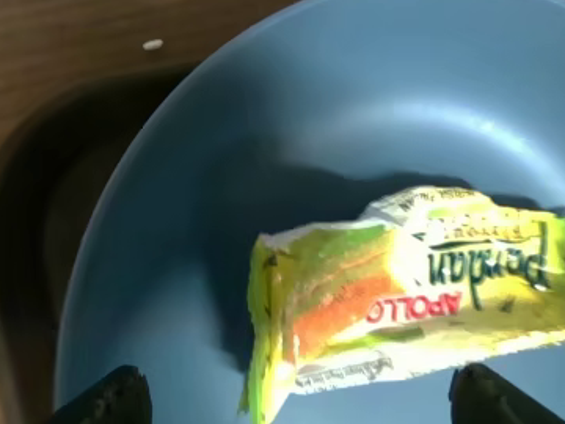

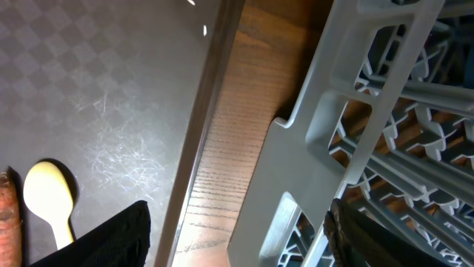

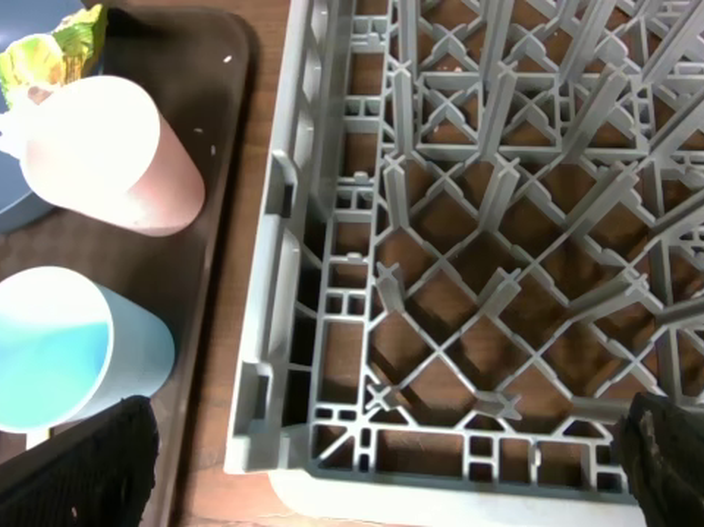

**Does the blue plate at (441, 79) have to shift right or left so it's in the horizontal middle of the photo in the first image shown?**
left

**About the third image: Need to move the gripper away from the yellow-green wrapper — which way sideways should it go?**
right

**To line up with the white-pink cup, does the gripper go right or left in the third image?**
left

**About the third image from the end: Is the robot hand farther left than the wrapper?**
Yes.

